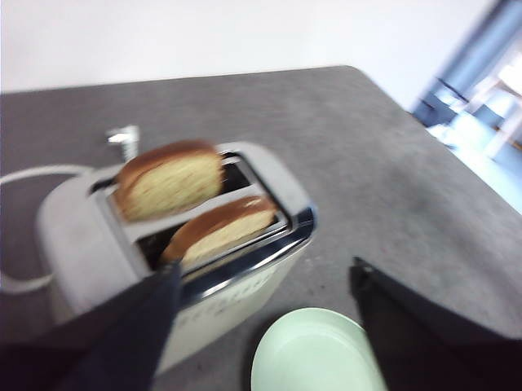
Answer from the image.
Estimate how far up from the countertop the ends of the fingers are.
The drop is 352 mm.
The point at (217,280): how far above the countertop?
It's 183 mm up.
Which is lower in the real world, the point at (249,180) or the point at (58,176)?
It's the point at (58,176).
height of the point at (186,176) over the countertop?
Its height is 207 mm.
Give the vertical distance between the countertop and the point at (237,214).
It's 228 mm up.
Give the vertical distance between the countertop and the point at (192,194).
Its height is 181 mm.
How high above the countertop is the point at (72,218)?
Its height is 182 mm.
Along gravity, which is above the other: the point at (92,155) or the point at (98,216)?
It's the point at (98,216).
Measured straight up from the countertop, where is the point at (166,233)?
It's 183 mm up.
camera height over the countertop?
It's 463 mm up.
